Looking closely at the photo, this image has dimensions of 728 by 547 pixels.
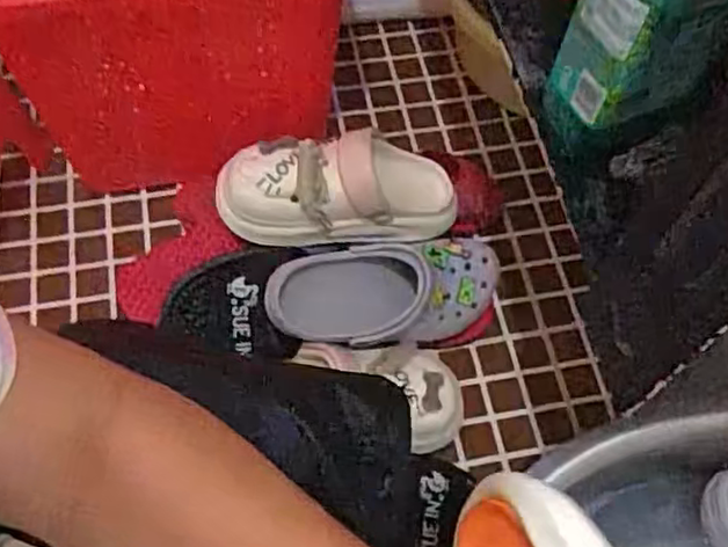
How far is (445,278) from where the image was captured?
76.4 cm

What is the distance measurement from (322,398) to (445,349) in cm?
17.6

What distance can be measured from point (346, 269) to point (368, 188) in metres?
0.083

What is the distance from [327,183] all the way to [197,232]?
0.977ft

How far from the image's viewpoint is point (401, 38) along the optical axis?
106.6cm

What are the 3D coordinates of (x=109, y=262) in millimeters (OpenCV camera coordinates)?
(-301, -13, 901)

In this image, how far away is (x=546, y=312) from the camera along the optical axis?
2.909ft

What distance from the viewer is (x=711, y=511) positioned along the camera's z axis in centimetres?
68.1

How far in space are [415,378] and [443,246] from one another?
13.8cm

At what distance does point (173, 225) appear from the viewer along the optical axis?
0.904 meters

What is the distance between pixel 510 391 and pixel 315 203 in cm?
30.1

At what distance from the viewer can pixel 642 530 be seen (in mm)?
708

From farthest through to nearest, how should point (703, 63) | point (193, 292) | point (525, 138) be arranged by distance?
point (525, 138)
point (193, 292)
point (703, 63)

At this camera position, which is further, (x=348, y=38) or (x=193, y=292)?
(x=348, y=38)

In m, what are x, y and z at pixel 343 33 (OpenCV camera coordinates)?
(-0.029, -0.340, 1.077)

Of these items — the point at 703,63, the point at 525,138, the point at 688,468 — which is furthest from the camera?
the point at 525,138

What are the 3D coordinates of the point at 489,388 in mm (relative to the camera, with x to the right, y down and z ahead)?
(137, 126, 833)

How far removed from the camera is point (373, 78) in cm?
107.1

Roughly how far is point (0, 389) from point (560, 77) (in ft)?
1.278

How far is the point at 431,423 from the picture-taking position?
75.8 centimetres

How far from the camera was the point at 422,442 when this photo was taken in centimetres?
76.8

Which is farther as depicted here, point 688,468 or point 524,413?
point 524,413
